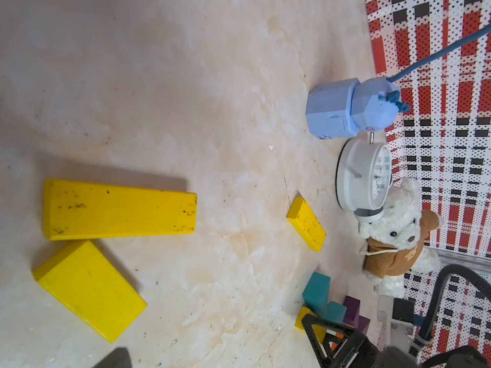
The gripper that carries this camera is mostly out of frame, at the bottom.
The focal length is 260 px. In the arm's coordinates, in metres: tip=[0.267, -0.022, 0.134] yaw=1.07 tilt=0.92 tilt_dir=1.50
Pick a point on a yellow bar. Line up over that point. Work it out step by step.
Yellow bar: pixel (87, 211)
Where the gripper would land: (124, 286)
Error right in the image ~ -0.018 m
Error up in the image ~ 0.048 m
Image right, in the arm's axes = (cos(yaw), sin(yaw)) = (cos(1.07), sin(1.07)) = (0.480, 0.877)
Image up, in the arm's axes = (-sin(yaw), cos(yaw)) = (-0.877, 0.480)
Move = error right * image right + error up * image up = -0.018 * (0.480, 0.877) + 0.048 * (-0.877, 0.480) = (-0.051, 0.007) m
Target = tip + move = (0.267, -0.022) + (-0.051, 0.007) = (0.216, -0.015) m
Distance to move = sqrt((-0.051)**2 + 0.007**2) = 0.051 m
Lined up before moving (within 0.02 m)? 0.051 >= 0.02, so no
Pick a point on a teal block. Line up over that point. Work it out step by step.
Teal block: pixel (317, 290)
Where the gripper would land: (124, 286)
Error right in the image ~ 0.269 m
Error up in the image ~ -0.087 m
Image right, in the arm's axes = (cos(yaw), sin(yaw)) = (cos(1.07), sin(1.07)) = (0.480, 0.877)
Image up, in the arm's axes = (-sin(yaw), cos(yaw)) = (-0.877, 0.480)
Move = error right * image right + error up * image up = 0.269 * (0.480, 0.877) + (-0.087) * (-0.877, 0.480) = (0.205, 0.194) m
Target = tip + move = (0.267, -0.022) + (0.205, 0.194) = (0.472, 0.172) m
Distance to move = sqrt(0.205**2 + 0.194**2) = 0.282 m
Lined up before moving (within 0.02 m)? 0.282 >= 0.02, so no
